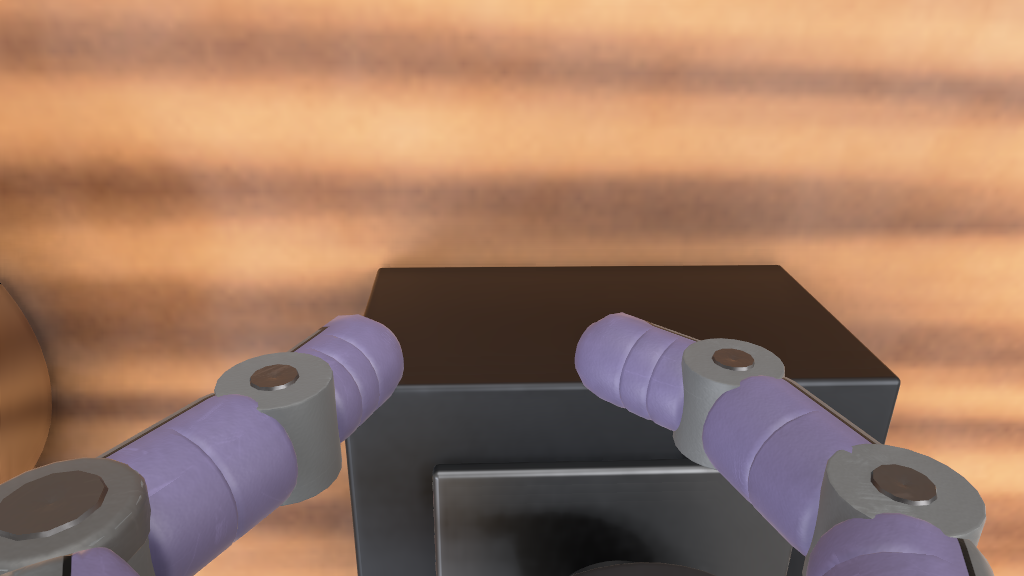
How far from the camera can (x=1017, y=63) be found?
0.859 ft

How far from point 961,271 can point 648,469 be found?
17.8 centimetres

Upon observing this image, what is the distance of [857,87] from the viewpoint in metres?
0.262

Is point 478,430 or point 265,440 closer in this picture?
point 265,440

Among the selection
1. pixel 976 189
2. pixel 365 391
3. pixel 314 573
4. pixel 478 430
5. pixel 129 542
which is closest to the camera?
pixel 129 542

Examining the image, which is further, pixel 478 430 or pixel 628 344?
pixel 478 430

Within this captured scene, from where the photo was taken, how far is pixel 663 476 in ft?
0.683

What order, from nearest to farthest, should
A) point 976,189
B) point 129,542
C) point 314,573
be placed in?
1. point 129,542
2. point 976,189
3. point 314,573

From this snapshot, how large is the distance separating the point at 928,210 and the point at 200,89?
0.904ft

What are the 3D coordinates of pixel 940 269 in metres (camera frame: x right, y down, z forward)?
(0.174, -0.008, 0.293)

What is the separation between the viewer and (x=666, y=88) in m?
0.259

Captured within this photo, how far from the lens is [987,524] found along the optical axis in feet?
1.148

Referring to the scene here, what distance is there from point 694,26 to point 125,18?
19.2cm

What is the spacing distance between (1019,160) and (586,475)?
0.213 meters

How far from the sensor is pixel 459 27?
247 millimetres

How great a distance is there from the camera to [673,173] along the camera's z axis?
0.272 metres

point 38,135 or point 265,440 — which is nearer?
point 265,440

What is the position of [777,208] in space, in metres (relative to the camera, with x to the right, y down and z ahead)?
(0.103, -0.031, 0.279)

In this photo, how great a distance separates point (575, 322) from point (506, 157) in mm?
70

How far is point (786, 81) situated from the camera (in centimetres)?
26.0

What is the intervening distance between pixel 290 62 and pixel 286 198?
1.92 inches

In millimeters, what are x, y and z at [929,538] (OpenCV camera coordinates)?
(45, 27, 79)

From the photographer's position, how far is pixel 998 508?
0.346 meters
